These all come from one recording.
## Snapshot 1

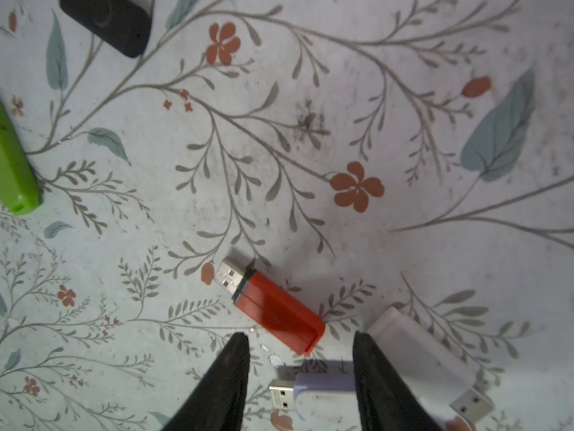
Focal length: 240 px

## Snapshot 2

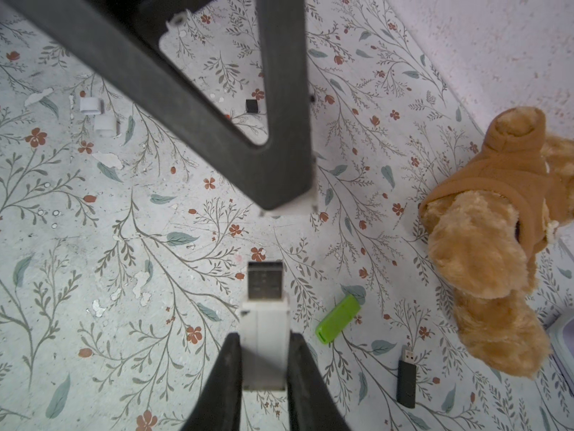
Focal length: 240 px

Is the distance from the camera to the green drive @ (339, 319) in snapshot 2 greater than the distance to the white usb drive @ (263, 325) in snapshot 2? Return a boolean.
True
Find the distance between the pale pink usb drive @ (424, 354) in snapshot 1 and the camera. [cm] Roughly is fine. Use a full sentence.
The scene depth at the pale pink usb drive @ (424, 354) in snapshot 1 is 9 centimetres.
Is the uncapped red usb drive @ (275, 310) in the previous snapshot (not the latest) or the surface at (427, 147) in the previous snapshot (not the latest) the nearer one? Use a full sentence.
The nearer to the camera, of the uncapped red usb drive @ (275, 310) in the previous snapshot (not the latest) and the surface at (427, 147) in the previous snapshot (not the latest), is the surface at (427, 147) in the previous snapshot (not the latest).
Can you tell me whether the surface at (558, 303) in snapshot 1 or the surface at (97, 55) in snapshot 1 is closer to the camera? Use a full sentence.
Between the surface at (558, 303) in snapshot 1 and the surface at (97, 55) in snapshot 1, the one closer to the camera is the surface at (558, 303) in snapshot 1.
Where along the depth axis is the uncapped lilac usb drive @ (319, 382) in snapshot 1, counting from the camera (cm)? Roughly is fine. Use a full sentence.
The uncapped lilac usb drive @ (319, 382) in snapshot 1 is at a depth of 11 centimetres.
